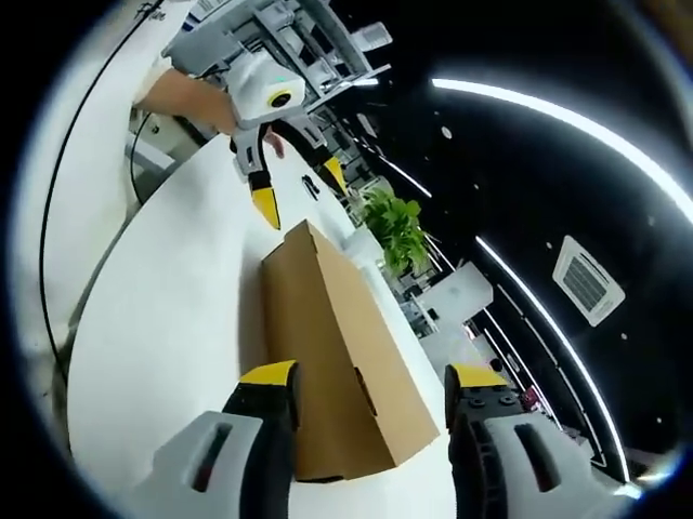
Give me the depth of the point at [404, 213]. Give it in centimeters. 81.8 centimeters.
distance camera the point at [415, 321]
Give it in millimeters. 3943 millimeters.
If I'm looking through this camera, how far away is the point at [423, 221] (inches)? 198.9 inches.
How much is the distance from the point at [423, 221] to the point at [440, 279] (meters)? 1.387 meters.
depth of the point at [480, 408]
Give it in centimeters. 6.5 centimeters.
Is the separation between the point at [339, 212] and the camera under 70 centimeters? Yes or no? No.
